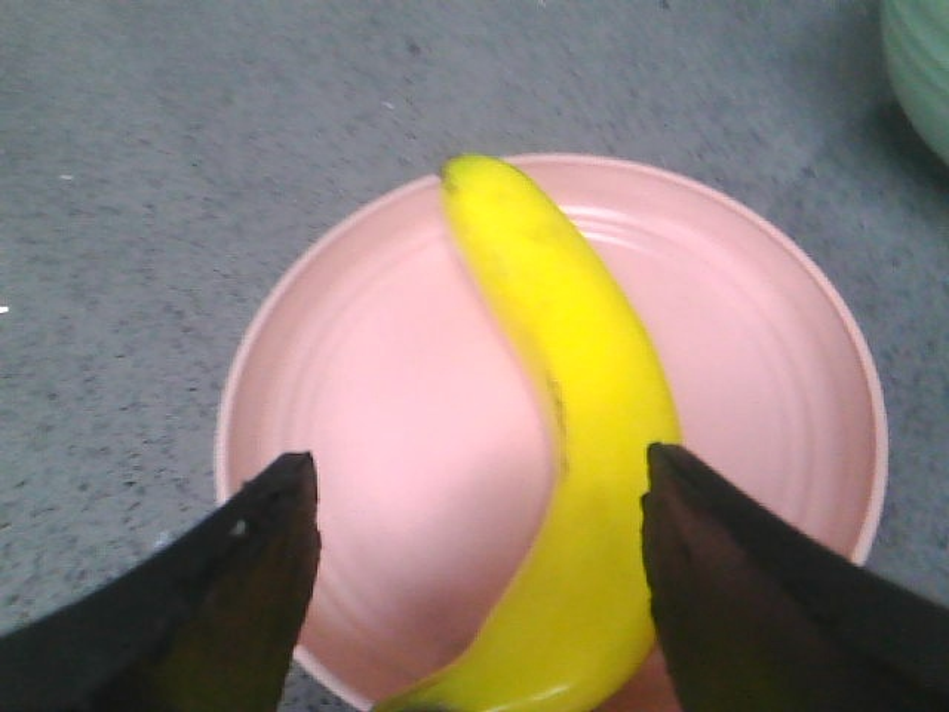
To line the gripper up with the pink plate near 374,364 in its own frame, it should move 33 mm to the left and 31 mm down.
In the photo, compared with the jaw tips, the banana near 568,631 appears lower.
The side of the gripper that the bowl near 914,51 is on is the right.
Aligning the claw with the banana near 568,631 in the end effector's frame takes 22 mm to the right and 52 mm down.
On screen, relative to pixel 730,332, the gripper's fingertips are lower.
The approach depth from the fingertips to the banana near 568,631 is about 35 mm.
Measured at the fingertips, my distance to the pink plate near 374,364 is 147 mm.
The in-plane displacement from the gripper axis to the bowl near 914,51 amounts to 143 mm to the right and 72 mm up.
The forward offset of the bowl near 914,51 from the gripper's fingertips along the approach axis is 153 mm.
